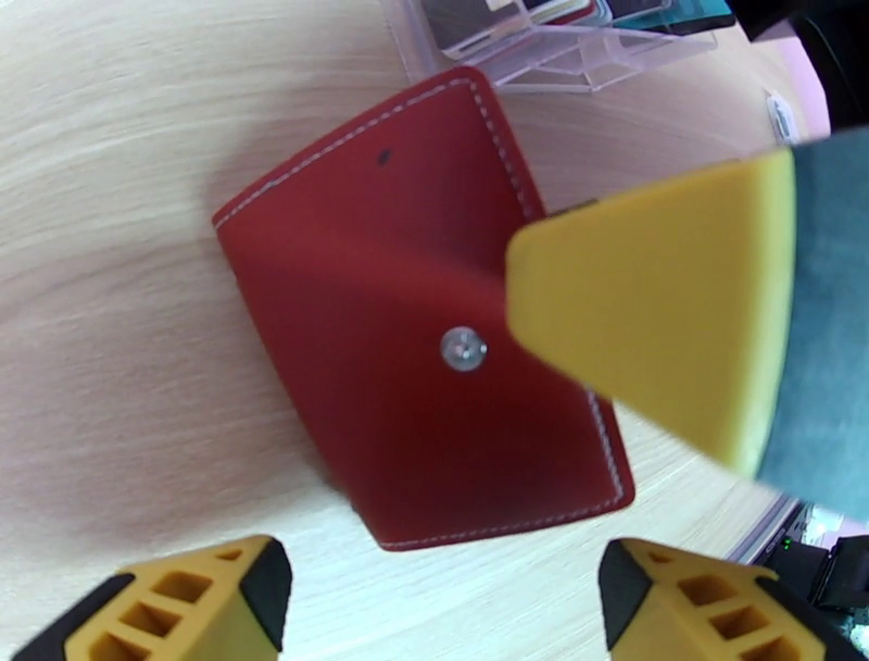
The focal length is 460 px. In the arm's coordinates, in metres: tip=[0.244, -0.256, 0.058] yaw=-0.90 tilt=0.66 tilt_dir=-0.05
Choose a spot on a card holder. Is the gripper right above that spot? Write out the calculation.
Card holder: at (401, 327)
Where the gripper would land: (400, 521)
Gap right in the picture ≈ -0.006 m
Gap up in the picture ≈ 0.051 m
Picture right, in the arm's axes = (cos(yaw), sin(yaw)) = (cos(-0.90), sin(-0.90)) = (0.622, -0.783)
Picture up, in the arm's axes = (-sin(yaw), cos(yaw)) = (0.783, 0.622)
Move = gap right · picture right + gap up · picture up = -0.006 · (0.622, -0.783) + 0.051 · (0.783, 0.622) = (0.036, 0.036) m
New position = tip + move = (0.244, -0.256) + (0.036, 0.036) = (0.280, -0.220) m
Length of the move = √(0.036² + 0.036²) = 0.051 m
Lined up (within 0.02 m)? 0.051 ≥ 0.02, so no
